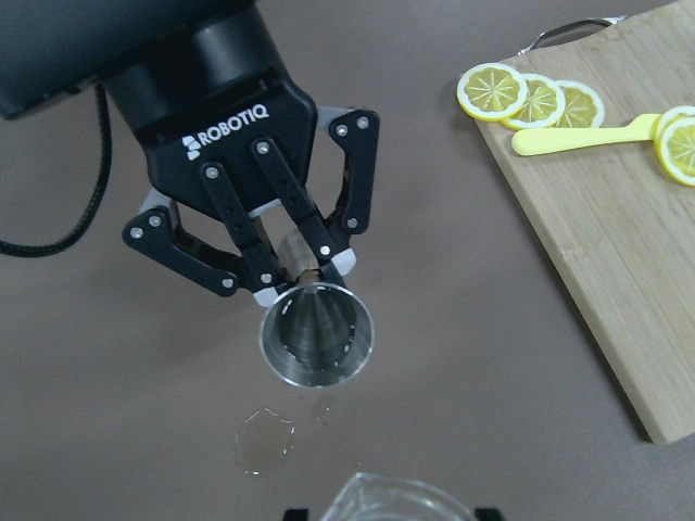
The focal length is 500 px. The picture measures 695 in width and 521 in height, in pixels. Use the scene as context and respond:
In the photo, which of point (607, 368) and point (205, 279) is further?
point (607, 368)

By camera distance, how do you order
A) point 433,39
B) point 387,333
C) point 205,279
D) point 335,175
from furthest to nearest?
point 433,39 → point 335,175 → point 387,333 → point 205,279

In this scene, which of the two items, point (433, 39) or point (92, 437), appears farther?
point (433, 39)

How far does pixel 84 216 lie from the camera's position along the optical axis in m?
0.42

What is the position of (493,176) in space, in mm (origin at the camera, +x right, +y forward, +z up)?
(123, 427, 70)

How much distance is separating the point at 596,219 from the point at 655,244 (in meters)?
0.05

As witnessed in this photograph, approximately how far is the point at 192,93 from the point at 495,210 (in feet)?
0.92

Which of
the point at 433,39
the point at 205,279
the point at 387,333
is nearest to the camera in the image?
the point at 205,279

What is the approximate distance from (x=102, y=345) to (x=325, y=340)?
0.816 feet

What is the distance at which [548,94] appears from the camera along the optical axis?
42.1 centimetres

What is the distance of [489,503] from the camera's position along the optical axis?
342 mm

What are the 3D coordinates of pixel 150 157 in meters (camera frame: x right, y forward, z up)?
(-0.089, 0.225, 0.045)

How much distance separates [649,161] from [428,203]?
18.1 centimetres

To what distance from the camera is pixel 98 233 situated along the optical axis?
42.3 cm

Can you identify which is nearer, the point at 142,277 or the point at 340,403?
the point at 340,403

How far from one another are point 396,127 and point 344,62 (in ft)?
0.29

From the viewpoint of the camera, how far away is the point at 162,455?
1.186ft

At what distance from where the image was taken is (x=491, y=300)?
1.281 ft

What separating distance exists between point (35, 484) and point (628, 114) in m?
0.54

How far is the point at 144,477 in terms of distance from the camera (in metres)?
0.36

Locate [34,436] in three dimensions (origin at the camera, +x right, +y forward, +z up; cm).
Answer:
(-23.2, 36.9, -13.2)

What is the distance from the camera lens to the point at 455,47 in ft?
1.56

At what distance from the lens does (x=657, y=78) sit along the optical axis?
17.05 inches
